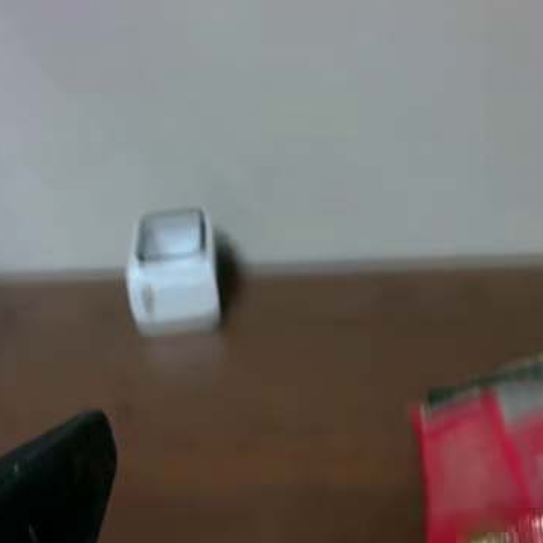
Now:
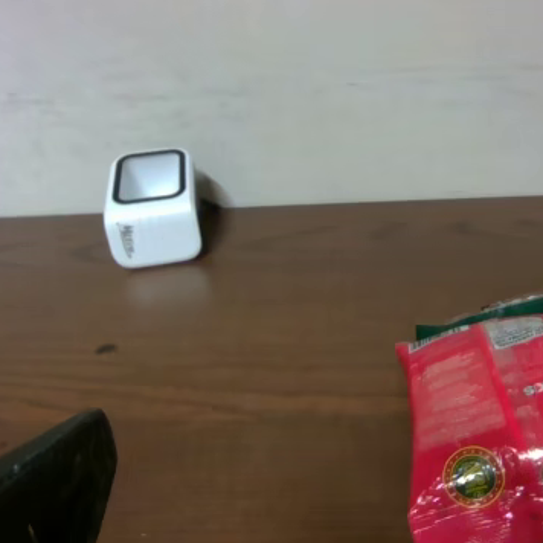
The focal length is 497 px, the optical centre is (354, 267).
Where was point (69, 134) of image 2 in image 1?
[96, 199]
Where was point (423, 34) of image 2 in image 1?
[430, 105]
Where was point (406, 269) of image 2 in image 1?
[417, 329]
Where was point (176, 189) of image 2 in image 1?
[196, 249]
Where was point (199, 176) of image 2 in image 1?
[217, 233]
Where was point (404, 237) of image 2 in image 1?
[416, 297]
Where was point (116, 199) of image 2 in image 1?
[139, 258]
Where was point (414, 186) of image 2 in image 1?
[424, 246]
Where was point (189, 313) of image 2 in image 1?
[206, 374]
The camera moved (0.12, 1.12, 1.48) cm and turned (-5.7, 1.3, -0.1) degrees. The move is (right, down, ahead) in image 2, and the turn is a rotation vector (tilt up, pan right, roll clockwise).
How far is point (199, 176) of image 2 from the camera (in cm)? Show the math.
Same point in image 1: (217, 233)
Lens distortion: small
Corrected for the turn = (217, 233) rotated by (5.7, -1.3, 0.1) degrees = (203, 182)
Parallax in y = 182 − 176 = 6 px, too small to triangulate
Depth ≈ 60.4 cm
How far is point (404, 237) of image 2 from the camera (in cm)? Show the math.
Same point in image 1: (416, 297)
Lens distortion: small
Corrected for the turn = (416, 297) rotated by (5.7, -1.3, 0.1) degrees = (405, 248)
Parallax in y = 248 − 237 = 11 px
Pixels from centre = 248 − 267 = -19 px
Depth = (focal length × move down − pixels from centre × move ahead) ÷ parallax = (497 × 1.12 − (-19) × 1.48) ÷ 11 = (556.64 − (-28.12)) ÷ 11 = 584.76 ÷ 11 = 53.2 cm
